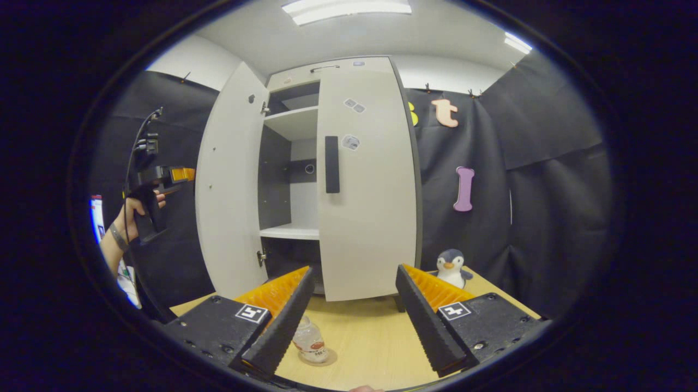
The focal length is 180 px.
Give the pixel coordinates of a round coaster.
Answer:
(331,357)

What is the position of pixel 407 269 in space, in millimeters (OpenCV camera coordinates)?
(49, 67, 131)

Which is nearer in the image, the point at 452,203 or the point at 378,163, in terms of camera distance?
the point at 378,163

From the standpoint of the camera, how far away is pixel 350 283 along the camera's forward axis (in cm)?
41.4

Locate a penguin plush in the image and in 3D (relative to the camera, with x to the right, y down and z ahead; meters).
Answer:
(451,267), at (0.389, 0.288, 0.534)

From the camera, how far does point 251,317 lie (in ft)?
0.192

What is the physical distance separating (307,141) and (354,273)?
2.152 feet

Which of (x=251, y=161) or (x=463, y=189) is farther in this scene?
(x=463, y=189)

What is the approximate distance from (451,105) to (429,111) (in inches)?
7.60

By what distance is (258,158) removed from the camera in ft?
1.670

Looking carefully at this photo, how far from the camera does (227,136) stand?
34.6 cm

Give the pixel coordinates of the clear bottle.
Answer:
(308, 338)

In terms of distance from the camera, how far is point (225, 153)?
0.352m

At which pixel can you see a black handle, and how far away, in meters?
(331,163), 0.400 meters

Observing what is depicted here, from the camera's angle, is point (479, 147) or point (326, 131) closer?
point (326, 131)

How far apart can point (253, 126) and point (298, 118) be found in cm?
16.1

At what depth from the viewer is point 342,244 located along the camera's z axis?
0.415 m

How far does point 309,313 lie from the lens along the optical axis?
0.494 m

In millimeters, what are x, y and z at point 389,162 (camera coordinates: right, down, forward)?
(102, -110, 431)

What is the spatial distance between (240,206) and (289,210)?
0.340 m

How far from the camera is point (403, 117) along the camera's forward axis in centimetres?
43.7
